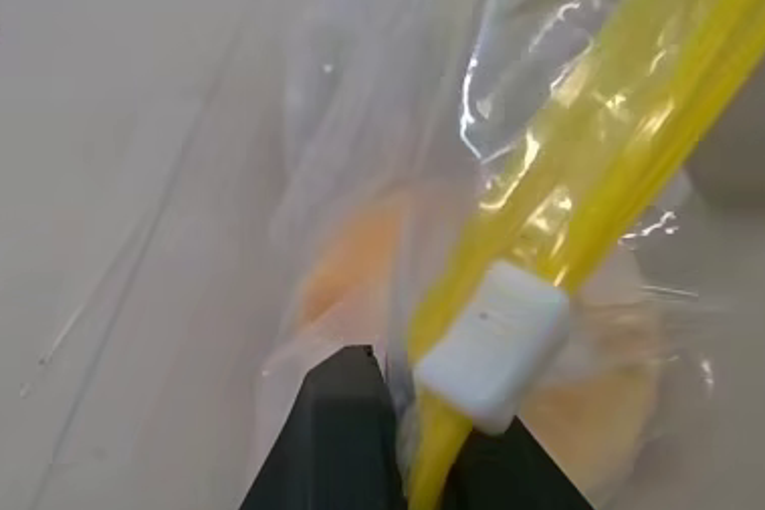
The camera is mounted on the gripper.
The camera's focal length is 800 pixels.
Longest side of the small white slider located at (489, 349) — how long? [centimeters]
1.3 cm.
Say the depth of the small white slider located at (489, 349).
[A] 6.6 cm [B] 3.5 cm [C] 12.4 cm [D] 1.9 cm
A
